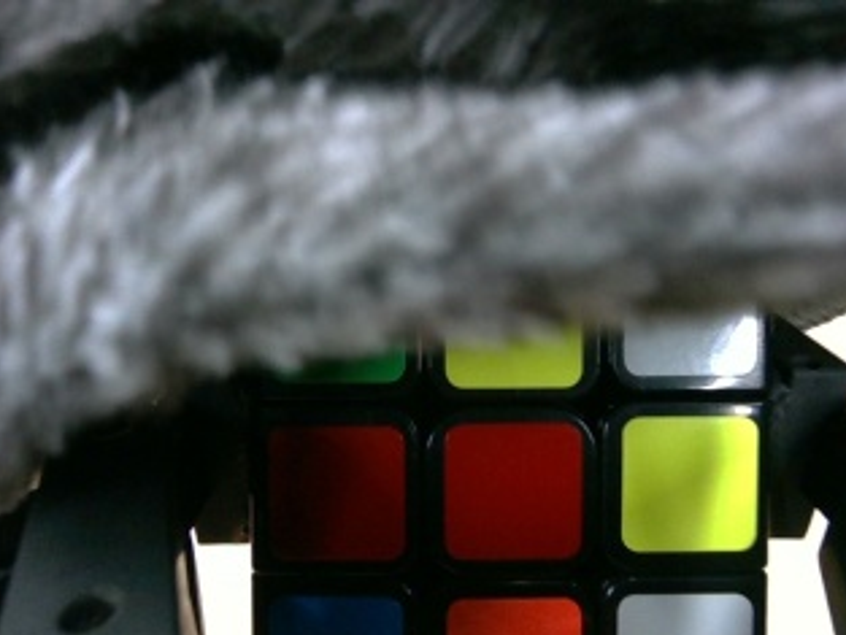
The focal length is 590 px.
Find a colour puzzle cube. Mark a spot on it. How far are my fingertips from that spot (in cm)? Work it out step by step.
Where the fingertips would meet: pixel (495, 334), depth ≈ 11.2 cm
Colour puzzle cube: pixel (509, 490), depth ≈ 6.9 cm
Forward = object depth - fingertip depth = 6.9 - 11.2 = -4.3 cm
Right of the fingertips ≈ -0.2 cm
Down from the fingertips ≈ 1.8 cm
Total distance = sqrt(forward^2 + right^2 + down^2) = sqrt((-4.3)^2 + (-0.2)^2 + 1.8^2) = 4.7 cm
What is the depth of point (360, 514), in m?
0.070
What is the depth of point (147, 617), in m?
0.047
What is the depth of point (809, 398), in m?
0.071
